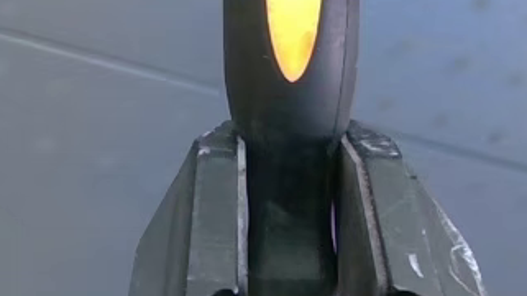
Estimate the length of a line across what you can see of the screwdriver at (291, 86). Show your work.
Physical span ≈ 2.2 cm
Endpoints: (227, 86), (353, 86)
Span in pixels = 353 − 227 = 126 px
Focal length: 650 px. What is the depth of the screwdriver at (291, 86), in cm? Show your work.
Depth = focal length × physical span ÷ span in pixels = 650 × 2.2 ÷ 126 = 11.3 cm
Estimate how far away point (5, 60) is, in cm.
23.9
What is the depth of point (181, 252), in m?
0.087
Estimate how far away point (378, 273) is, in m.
0.083
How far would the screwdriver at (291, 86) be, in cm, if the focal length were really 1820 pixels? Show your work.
Depth = focal length × physical span ÷ span in pixels = 1820 × 2.2 ÷ 126 = 31.8 cm
